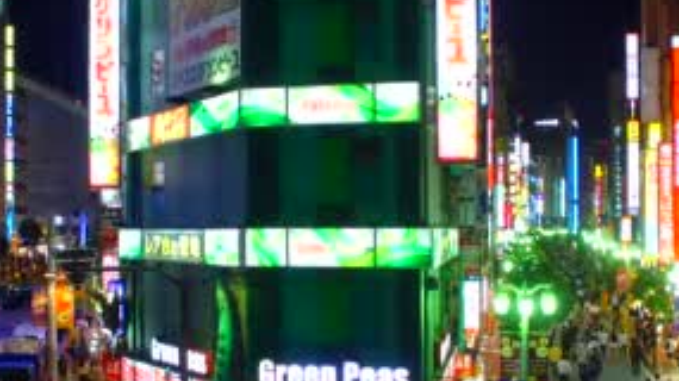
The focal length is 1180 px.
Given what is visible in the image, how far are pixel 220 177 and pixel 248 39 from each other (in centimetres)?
379

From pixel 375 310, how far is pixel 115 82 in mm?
12540

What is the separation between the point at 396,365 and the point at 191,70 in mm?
9346

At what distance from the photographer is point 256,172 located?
90.1 feet

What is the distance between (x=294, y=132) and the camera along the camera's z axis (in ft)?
90.6

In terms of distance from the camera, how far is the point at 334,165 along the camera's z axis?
27.7 metres

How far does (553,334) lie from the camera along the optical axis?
188 ft

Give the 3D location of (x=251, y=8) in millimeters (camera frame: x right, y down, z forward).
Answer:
(-2063, -4245, 27680)

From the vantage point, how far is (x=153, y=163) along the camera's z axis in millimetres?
34363

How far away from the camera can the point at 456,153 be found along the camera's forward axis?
26637 mm

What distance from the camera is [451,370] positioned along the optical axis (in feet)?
109

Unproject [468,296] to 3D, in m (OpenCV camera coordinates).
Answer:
(4.45, 3.68, 40.97)

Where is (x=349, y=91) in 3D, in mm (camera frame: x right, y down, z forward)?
(210, -2251, 27082)

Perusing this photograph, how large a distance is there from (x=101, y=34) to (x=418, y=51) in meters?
11.8

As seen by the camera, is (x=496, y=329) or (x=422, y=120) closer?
(x=422, y=120)

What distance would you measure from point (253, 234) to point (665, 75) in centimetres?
5708

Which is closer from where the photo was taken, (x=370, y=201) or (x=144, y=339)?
(x=370, y=201)

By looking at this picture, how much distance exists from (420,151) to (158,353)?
10064mm

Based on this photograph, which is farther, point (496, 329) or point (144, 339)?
point (496, 329)

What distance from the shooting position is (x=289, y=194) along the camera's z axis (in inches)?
1093

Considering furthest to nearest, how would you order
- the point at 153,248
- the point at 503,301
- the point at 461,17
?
1. the point at 503,301
2. the point at 153,248
3. the point at 461,17

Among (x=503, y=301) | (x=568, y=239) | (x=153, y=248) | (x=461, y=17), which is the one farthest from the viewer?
(x=568, y=239)

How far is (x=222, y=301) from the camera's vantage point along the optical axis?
90.3 ft
